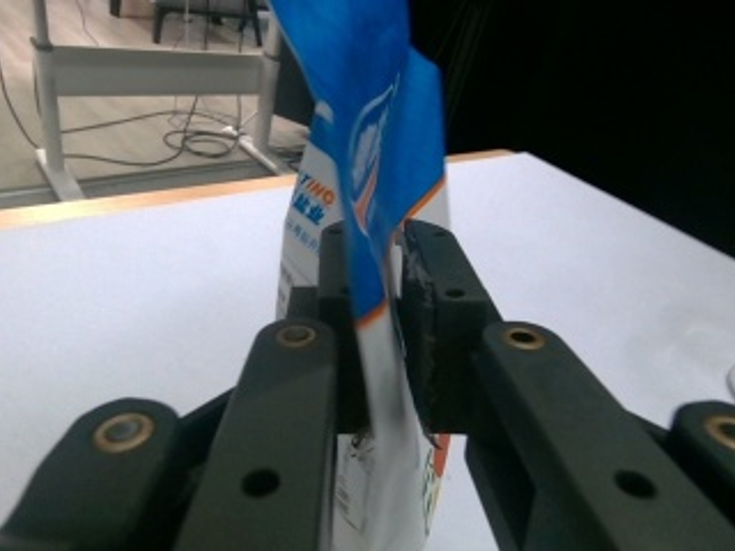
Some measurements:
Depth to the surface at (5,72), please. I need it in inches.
The surface at (5,72) sits about 79.2 inches away.
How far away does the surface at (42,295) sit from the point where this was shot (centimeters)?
About 25.1 centimeters from the camera.
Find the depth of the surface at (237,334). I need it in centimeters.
It's roughly 26.3 centimeters from the lens.
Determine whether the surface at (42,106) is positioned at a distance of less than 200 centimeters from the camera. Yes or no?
yes
